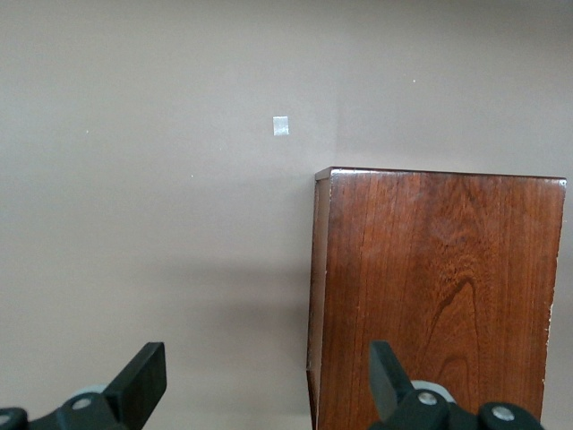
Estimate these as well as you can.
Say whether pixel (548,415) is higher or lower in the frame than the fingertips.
lower

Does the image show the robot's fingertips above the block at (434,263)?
no

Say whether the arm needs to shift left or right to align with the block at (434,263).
right

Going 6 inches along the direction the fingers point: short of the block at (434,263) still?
yes

